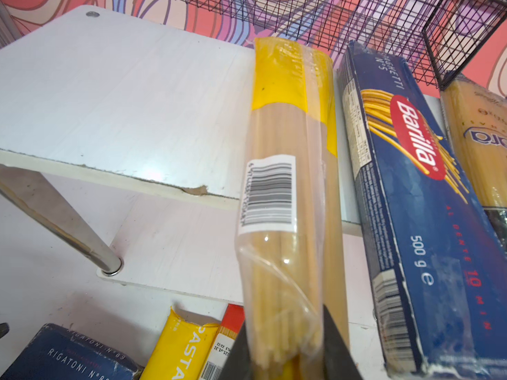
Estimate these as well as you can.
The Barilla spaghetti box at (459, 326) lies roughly 0.079 m from the fingertips.
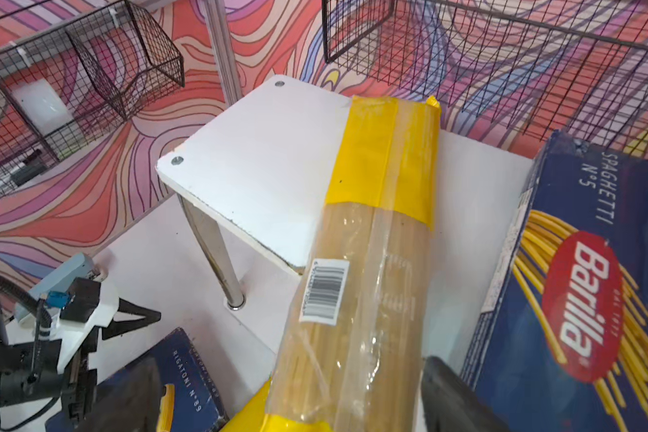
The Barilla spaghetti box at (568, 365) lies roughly 0.140 m from the fingertips.
